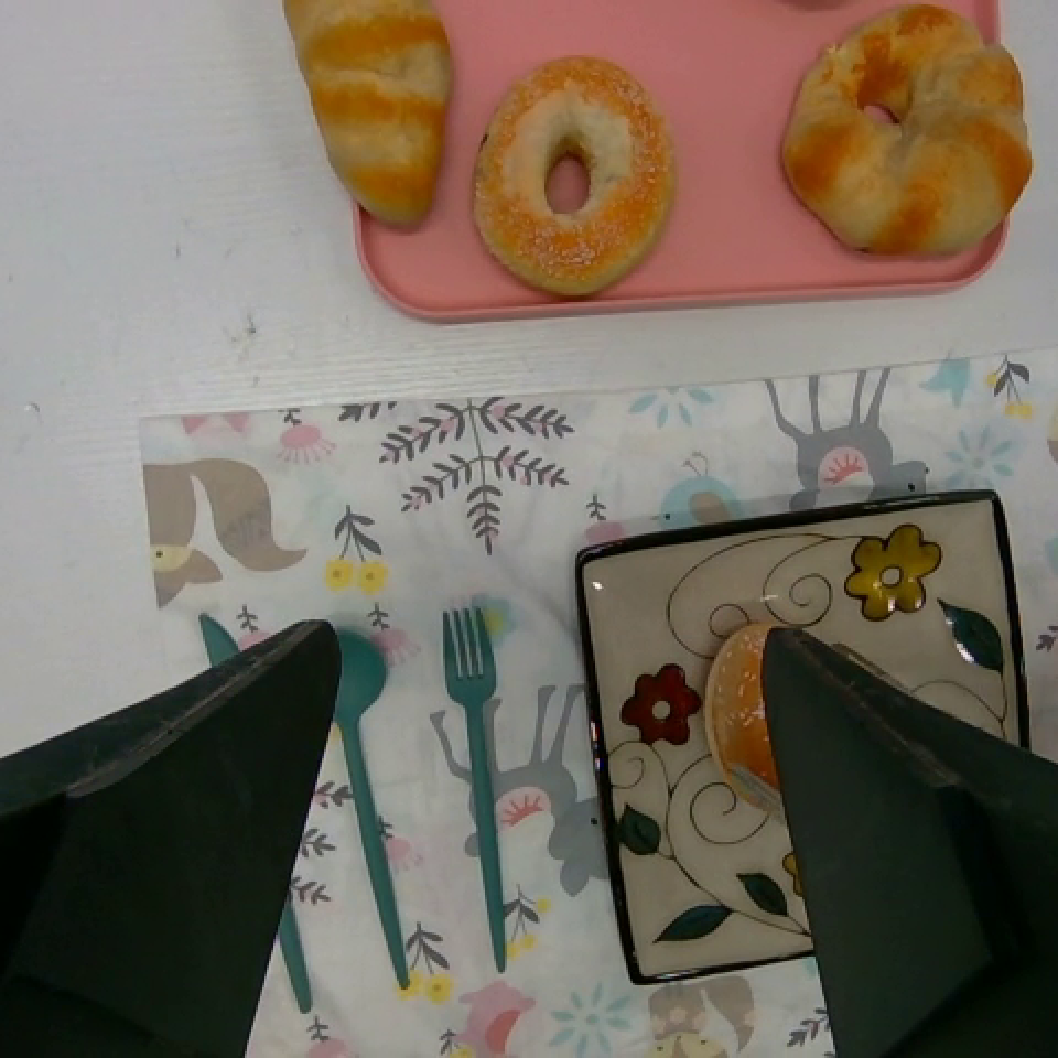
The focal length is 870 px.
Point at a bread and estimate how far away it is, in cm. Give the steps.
Pixel: (743, 702)
Endpoints: (734, 633), (745, 798)
Apparent size = √((745 − 734)² + (798 − 633)²) = 165 px
Real size ≈ 7.4 cm
Depth = focal length × real size ÷ apparent size = 870 × 7.4 ÷ 165 = 39.0 cm
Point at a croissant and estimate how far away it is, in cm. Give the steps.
Pixel: (375, 91)
Endpoints: (316, 121), (451, 88)
Apparent size = √((451 − 316)² + (121 − 88)²) = 139 px
Real size ≈ 5.7 cm
Depth = focal length × real size ÷ apparent size = 870 × 5.7 ÷ 139 = 35.7 cm
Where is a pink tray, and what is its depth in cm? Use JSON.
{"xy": [724, 199], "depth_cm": 39.7}
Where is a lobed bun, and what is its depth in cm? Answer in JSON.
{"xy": [904, 124], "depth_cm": 37.9}
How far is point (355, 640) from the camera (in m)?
0.386
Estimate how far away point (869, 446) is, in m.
0.419
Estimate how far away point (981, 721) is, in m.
0.424
